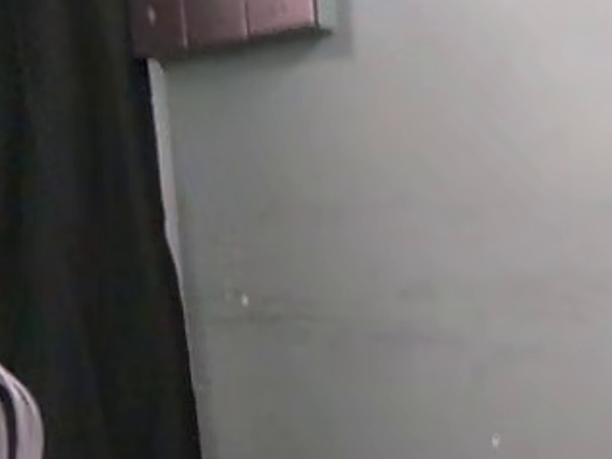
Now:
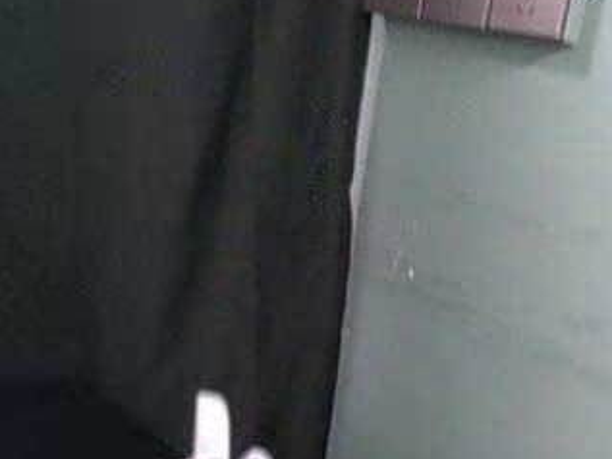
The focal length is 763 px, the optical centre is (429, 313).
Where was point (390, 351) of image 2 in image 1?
[246, 388]
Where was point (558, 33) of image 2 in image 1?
[313, 19]
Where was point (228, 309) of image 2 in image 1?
[63, 384]
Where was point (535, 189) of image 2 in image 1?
[337, 177]
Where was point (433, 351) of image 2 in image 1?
[286, 372]
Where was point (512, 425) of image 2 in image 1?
[379, 419]
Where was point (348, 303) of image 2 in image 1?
[194, 354]
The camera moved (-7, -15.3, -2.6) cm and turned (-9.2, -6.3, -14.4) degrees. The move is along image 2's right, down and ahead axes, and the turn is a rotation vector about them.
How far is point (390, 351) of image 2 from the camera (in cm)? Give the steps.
Same point in image 1: (246, 388)
Lens distortion: small
With the camera's turn undone = (246, 388) rotated by (9.2, 6.3, 14.4) degrees = (335, 229)
Disparity in y = 229 − 351 = -122 px
Pixels from centre = 229 − 313 = -84 px
Depth = (focal length × move down − pixels from centre × move ahead) ÷ disparity = (763 × (-15.3) − (-84) × (-2.6)) ÷ (-122) = (-11673.9 − 218.4) ÷ (-122) = -11892.3 ÷ (-122) = 97.5 cm
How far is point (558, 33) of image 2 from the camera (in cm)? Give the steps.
Same point in image 1: (313, 19)
Lens distortion: small
With the camera's turn undone = (313, 19) rotated by (9.2, 6.3, 14.4) degrees = (489, -140)
Disparity in y = -140 − 33 = -173 px
Pixels from centre = -140 − 313 = -453 px
Depth = (focal length × move down − pixels from centre × move ahead) ÷ disparity = (763 × (-15.3) − (-453) × (-2.6)) ÷ (-173) = (-11673.9 − 1177.8) ÷ (-173) = -12851.7 ÷ (-173) = 74.3 cm
